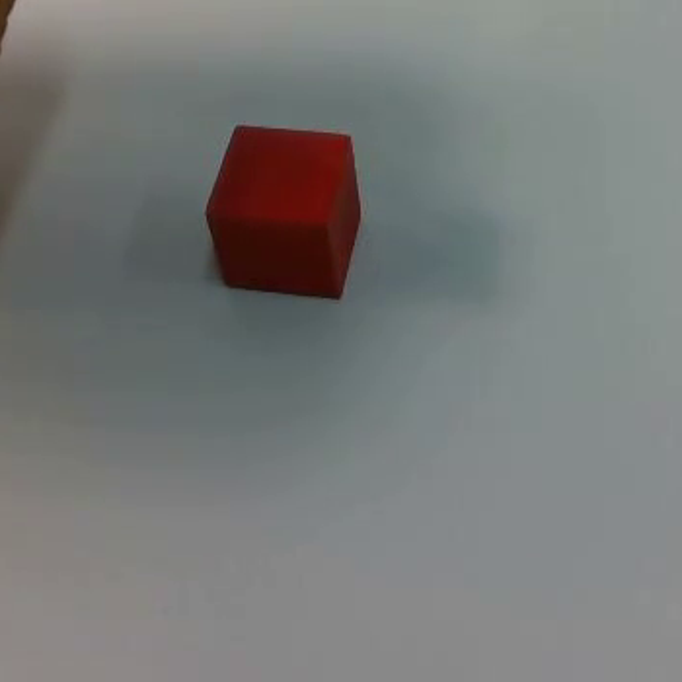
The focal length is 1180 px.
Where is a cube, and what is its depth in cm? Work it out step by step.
Location: (285, 203)
Endpoints: (276, 290), (290, 131)
Span in pixels = √((290 - 276)² + (290 - 131)²) = 160 px
True span ≈ 6.5 cm
Distance from the camera = focal length · true span / span in pixels = 1180 · 6.5 / 160 = 47.9 cm
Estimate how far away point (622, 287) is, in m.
0.48
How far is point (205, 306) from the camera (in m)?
0.48
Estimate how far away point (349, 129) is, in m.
0.55
